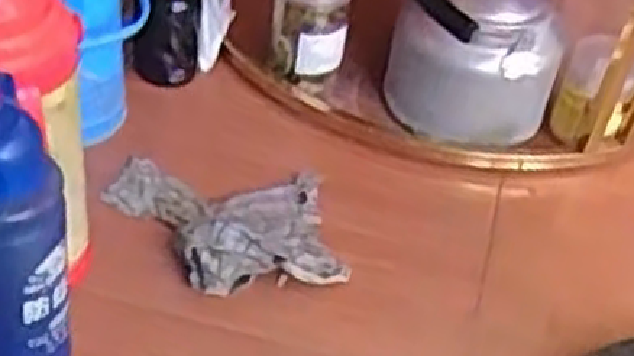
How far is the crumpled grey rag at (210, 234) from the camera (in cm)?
121.7
